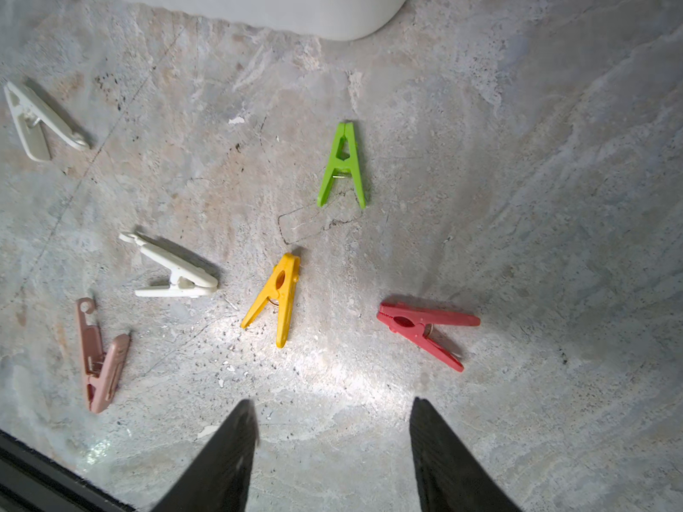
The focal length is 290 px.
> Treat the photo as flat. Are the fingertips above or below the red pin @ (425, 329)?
Below.
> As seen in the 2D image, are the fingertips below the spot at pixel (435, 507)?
No.
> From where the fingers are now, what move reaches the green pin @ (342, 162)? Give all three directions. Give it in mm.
right: 8; up: 55; forward: 115
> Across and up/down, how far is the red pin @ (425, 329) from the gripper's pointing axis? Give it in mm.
right: 56; down: 26
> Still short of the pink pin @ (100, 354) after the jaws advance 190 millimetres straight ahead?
No.
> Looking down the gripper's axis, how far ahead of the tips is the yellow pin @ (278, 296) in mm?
88
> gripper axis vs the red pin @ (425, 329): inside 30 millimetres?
No.
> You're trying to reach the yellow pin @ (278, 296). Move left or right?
left
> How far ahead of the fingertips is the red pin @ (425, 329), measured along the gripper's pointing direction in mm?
71
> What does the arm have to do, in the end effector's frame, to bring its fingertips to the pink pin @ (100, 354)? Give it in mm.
left: 174; down: 74; forward: 99
